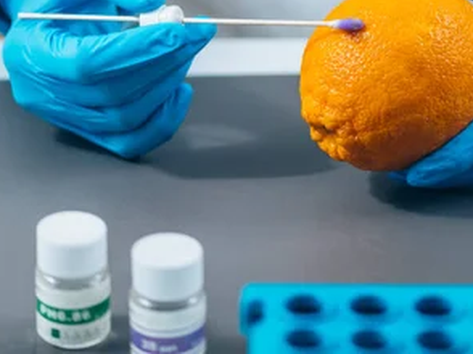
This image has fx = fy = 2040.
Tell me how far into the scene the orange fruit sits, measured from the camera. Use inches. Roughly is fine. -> 32
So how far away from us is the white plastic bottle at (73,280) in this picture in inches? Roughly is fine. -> 29
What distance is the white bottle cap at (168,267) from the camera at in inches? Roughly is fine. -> 28
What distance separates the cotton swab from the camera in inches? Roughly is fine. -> 35
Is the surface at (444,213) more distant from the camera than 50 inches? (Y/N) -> N
